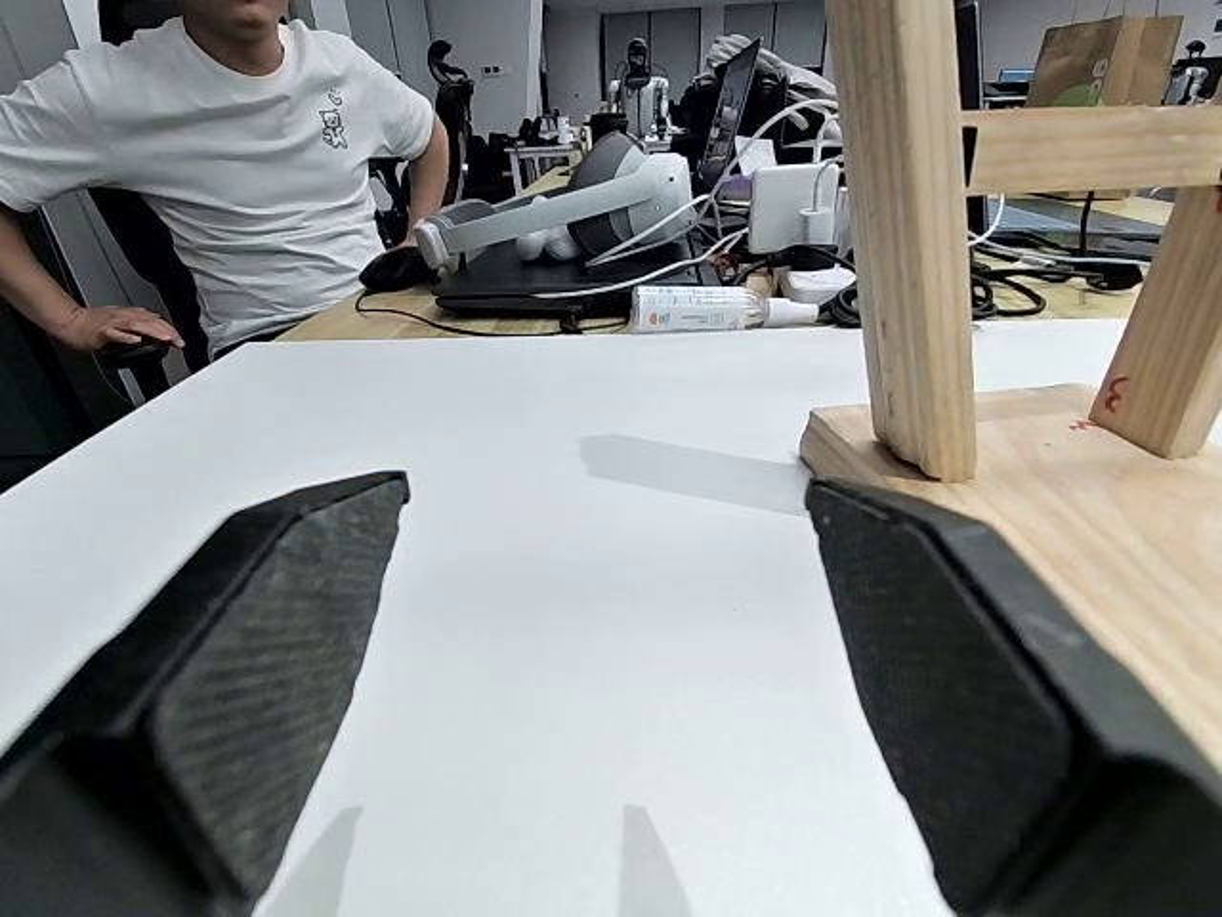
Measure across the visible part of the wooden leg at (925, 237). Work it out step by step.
Actual span ≈ 3.7 cm
Edges: (854, 243), (965, 235)
Span in pixels = √((965 - 854)² + (243 - 235)²) = 111 px
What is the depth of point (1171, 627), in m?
0.150
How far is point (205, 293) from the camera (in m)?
0.939
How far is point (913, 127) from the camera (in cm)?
16.9
